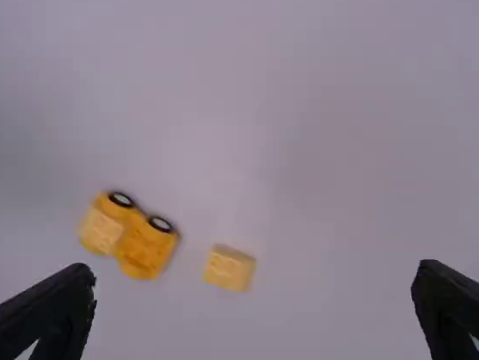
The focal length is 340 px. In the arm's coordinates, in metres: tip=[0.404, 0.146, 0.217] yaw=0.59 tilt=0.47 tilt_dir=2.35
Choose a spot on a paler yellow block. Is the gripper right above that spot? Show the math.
Paler yellow block: pixel (230, 269)
Spot straight below the gripper: (279, 191)
Error right in the image ≈ -0.050 m
Error up in the image ≈ -0.076 m
Image right, in the arm's axes = (cos(yaw), sin(yaw)) = (cos(0.59), sin(0.59)) = (0.831, 0.556)
Image up, in the arm's axes = (-sin(yaw), cos(yaw)) = (-0.556, 0.831)
Move = error right × image right + error up × image up = -0.050 × (0.831, 0.556) + (-0.076) × (-0.556, 0.831) = (0.001, -0.091) m
New position = tip + move = (0.404, 0.146) + (0.001, -0.091) = (0.405, 0.055) m
Distance to move = √(0.001² + (-0.091)²) = 0.091 m
Lined up (within 0.02 m)? 0.091 ≥ 0.02, so no
